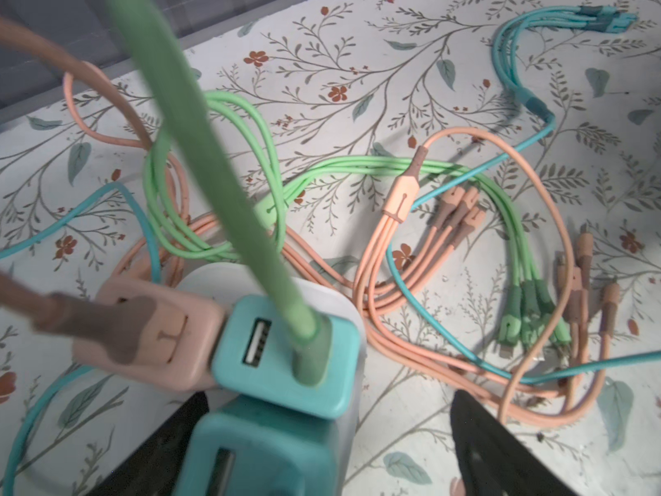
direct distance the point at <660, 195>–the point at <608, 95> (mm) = 84
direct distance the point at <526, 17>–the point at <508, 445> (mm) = 306
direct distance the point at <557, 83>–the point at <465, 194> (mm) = 136
